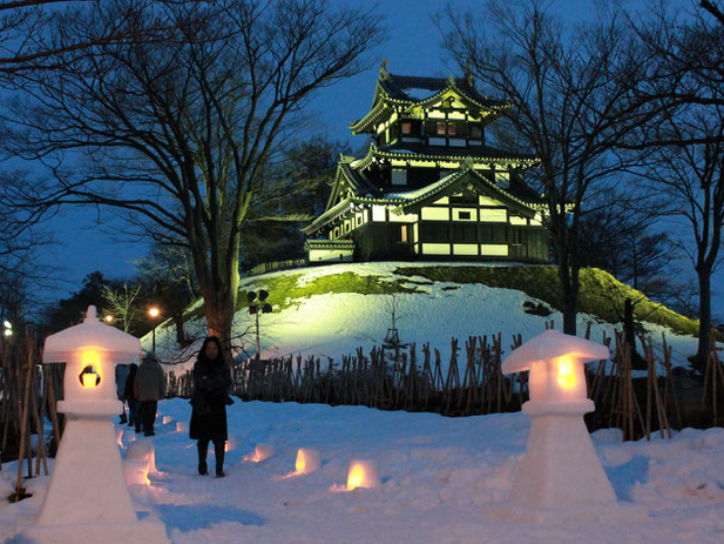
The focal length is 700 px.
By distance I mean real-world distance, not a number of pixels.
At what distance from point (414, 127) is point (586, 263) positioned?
40.1 ft

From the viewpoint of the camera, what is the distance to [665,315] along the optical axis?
3256 cm

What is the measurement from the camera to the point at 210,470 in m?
8.62

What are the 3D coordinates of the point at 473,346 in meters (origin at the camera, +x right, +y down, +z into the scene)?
(2.20, 1.46, 13.82)

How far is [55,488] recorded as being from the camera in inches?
178

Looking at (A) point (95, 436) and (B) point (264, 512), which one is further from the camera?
(B) point (264, 512)

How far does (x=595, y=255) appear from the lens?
118ft

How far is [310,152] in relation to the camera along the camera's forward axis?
91.3 feet

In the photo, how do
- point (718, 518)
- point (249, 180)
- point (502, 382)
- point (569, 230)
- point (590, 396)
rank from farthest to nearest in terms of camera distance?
point (249, 180), point (569, 230), point (502, 382), point (590, 396), point (718, 518)

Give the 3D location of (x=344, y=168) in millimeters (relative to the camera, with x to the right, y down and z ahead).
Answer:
(-940, -5516, 37471)

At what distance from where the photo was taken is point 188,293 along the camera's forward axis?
4740 centimetres

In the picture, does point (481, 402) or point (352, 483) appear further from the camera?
point (481, 402)

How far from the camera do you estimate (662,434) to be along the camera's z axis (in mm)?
7800

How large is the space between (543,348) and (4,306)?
23.4 metres

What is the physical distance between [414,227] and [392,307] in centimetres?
757

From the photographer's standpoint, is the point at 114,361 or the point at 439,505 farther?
the point at 439,505

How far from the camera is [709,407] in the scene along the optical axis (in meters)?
8.81

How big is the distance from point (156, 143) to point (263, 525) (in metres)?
14.9

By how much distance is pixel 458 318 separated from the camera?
29568mm

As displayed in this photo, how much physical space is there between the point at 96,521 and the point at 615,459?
4.75m

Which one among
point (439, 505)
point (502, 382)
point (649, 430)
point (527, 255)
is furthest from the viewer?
point (527, 255)

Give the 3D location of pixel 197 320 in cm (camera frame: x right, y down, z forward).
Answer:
(-825, 241, 3524)

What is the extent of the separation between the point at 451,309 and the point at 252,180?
12.6 metres
